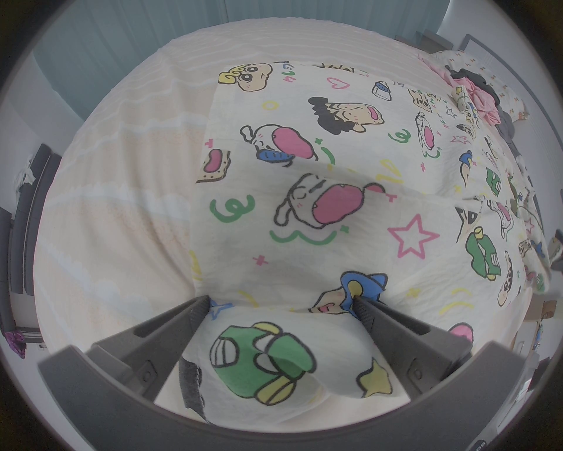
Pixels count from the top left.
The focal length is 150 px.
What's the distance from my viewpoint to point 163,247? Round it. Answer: 8 centimetres.
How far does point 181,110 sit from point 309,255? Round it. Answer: 17 centimetres.
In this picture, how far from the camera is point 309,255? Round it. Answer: 8 centimetres.
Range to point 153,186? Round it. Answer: 9 centimetres.
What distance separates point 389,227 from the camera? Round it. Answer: 8 centimetres.
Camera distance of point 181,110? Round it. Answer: 11 centimetres.
